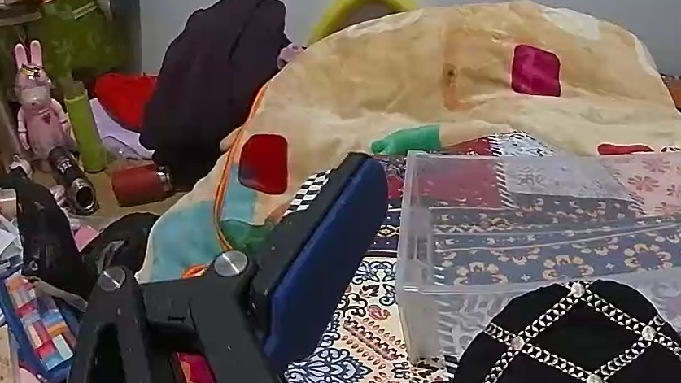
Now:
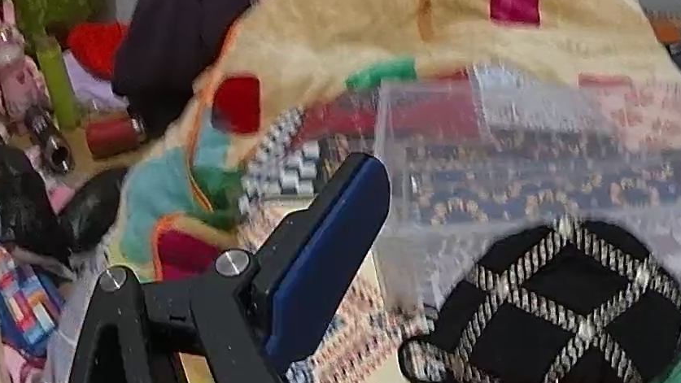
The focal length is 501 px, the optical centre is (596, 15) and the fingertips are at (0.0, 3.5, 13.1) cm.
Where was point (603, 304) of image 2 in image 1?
[610, 357]
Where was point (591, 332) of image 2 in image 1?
[599, 381]
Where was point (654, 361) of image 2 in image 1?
out of view
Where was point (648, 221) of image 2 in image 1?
[660, 283]
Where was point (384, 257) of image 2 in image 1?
[409, 312]
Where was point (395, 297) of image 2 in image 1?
[419, 349]
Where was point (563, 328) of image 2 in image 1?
[573, 377]
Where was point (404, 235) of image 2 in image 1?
[428, 294]
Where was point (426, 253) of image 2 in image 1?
[448, 310]
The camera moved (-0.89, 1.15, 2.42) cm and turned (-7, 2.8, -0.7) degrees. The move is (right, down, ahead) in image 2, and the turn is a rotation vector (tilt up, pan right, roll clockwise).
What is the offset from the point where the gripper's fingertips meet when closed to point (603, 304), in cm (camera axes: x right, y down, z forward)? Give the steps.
Same point in image 1: (610, 357)
Lens distortion: too large to triangulate
Depth: about 21.3 cm
Right of the camera: about 0.3 cm
Down from the camera: about 14.0 cm
Offset = (right, down, depth) - fingertips = (0.3, 14.0, 21.3) - (0.0, 3.5, 13.1) = (0.3, 10.5, 8.2) cm
Between the fingers? no
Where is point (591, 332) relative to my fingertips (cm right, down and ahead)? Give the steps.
Same point in image 1: (599, 381)
Lens distortion: too large to triangulate
Depth: about 19.7 cm
Right of the camera: about -0.2 cm
Down from the camera: about 14.6 cm
Offset = (right, down, depth) - fingertips = (-0.2, 14.6, 19.7) - (0.0, 3.5, 13.1) = (-0.2, 11.1, 6.6) cm
Between the fingers? no
